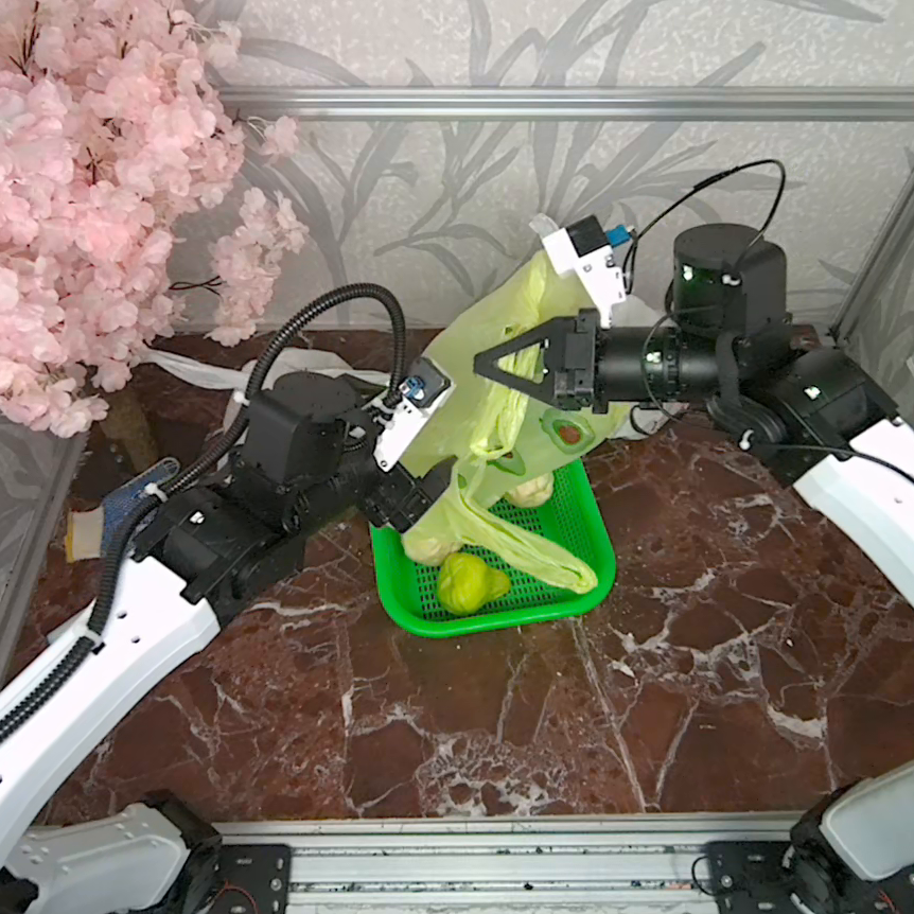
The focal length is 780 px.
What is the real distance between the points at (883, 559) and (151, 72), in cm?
70.0
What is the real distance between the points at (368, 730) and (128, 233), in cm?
56.9
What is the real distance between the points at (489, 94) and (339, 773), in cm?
80.6
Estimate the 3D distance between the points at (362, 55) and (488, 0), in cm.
16.2
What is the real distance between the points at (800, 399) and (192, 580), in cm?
39.1
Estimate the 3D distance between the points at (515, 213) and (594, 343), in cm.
61.1
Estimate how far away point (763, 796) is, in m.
0.81
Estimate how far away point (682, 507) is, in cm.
103.2
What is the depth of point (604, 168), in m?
1.06
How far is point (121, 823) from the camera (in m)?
0.61
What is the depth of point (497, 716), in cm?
85.8
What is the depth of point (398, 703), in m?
0.87
